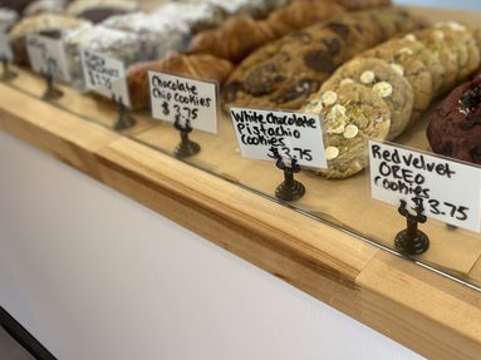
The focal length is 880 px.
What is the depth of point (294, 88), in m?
0.821
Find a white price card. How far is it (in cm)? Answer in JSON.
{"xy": [428, 183], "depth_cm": 60.7}
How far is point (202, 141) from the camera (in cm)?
77.5
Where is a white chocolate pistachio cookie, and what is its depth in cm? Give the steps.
Location: (349, 127)
Edge pixels: (340, 177), (357, 83)
Apparent size = √((357 - 340)² + (177 - 83)²) = 96 px
Actual size ≈ 7.7 cm
Depth = focal length · actual size / apparent size = 880 · 7.7 / 96 = 70.6 cm
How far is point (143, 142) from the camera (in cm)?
79.0
